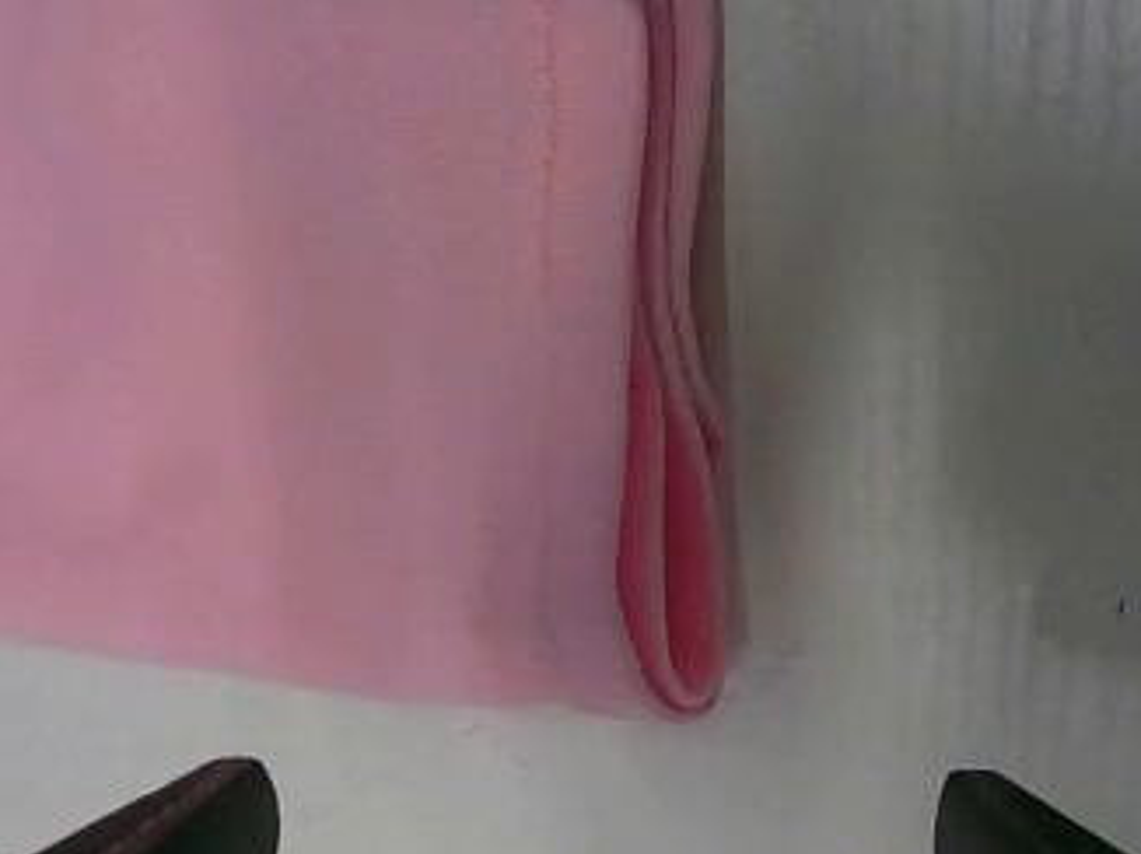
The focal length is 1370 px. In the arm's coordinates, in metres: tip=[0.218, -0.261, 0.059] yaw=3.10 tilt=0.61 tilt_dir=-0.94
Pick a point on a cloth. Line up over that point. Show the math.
Cloth: pixel (127, 201)
Going straight down, the gripper lands at: (717, 667)
Gap right in the picture: about -0.092 m
Gap up in the picture: about 0.054 m
Picture right, in the arm's axes = (cos(yaw), sin(yaw)) = (cos(3.10), sin(3.10)) = (-0.999, 0.042)
Picture up, in the arm's axes = (-sin(yaw), cos(yaw)) = (-0.042, -0.999)
Move = gap right * picture right + gap up * picture up = -0.092 * (-0.999, 0.042) + 0.054 * (-0.042, -0.999) = (0.090, -0.058) m
Target = tip + move = (0.218, -0.261) + (0.090, -0.058) = (0.308, -0.319) m
Length of the move = sqrt(0.090^2 + (-0.058)^2) = 0.107 m
Lined up before moving (within 0.02 m)? 0.107 >= 0.02, so no
